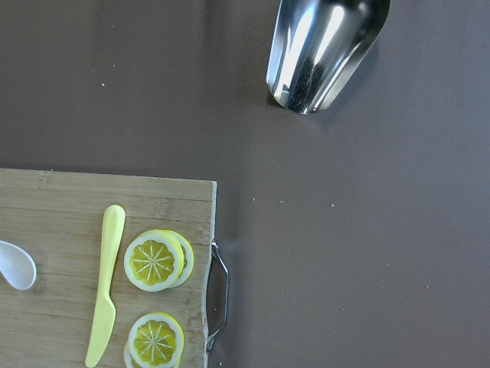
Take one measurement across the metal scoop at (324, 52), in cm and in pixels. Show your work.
Actual size: about 8.5 cm
Edges: (273, 42), (361, 60)
Size in pixels = sqrt((361 - 273)^2 + (60 - 42)^2) = 90 px
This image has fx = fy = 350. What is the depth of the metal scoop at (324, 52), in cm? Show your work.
Depth = focal length * actual size / size in pixels = 350 * 8.5 / 90 = 33.1 cm
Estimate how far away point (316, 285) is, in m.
0.364
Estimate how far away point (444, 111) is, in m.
0.349
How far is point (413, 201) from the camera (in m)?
0.353
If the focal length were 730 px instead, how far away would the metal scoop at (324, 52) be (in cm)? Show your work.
Depth = focal length * actual size / size in pixels = 730 * 8.5 / 90 = 68.9 cm
